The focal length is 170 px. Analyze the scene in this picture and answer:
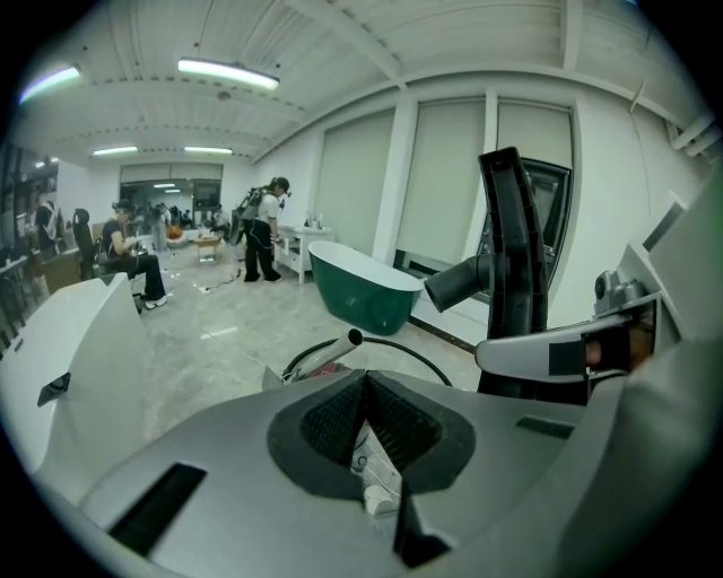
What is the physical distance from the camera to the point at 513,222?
12.8 cm

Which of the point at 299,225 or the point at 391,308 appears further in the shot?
the point at 299,225

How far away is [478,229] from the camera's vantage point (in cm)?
125.9

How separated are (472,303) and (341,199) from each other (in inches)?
88.50

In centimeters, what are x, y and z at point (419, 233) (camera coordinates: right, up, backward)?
(61.4, 58.7, -179.3)

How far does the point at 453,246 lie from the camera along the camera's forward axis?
5.176 feet

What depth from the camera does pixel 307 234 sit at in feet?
7.288

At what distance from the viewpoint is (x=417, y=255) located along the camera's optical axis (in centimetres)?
238.1

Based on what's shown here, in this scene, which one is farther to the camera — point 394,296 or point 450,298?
point 394,296

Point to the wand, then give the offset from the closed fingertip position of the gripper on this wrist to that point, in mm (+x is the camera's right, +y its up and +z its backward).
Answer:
(331, 352), offset (-71, -77, -207)

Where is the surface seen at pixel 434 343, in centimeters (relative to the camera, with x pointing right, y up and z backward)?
(67.9, -55.9, -153.6)

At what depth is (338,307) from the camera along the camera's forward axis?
5.408 ft

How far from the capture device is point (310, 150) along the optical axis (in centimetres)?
253.3

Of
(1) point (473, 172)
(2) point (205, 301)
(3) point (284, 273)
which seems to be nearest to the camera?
(1) point (473, 172)

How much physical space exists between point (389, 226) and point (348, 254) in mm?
594

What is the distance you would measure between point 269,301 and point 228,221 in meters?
4.710

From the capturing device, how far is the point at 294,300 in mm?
1891

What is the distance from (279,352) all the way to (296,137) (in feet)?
13.233
